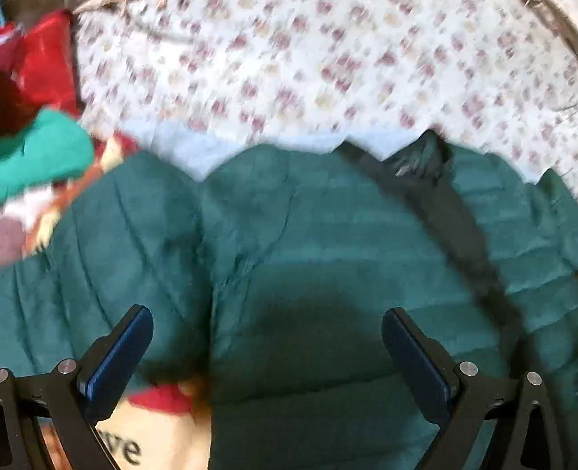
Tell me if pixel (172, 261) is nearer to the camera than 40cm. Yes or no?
yes
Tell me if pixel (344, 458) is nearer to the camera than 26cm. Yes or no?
yes
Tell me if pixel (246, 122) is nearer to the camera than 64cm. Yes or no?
yes
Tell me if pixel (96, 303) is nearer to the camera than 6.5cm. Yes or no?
no
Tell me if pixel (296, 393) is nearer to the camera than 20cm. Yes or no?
yes
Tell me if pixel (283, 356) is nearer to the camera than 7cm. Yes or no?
no
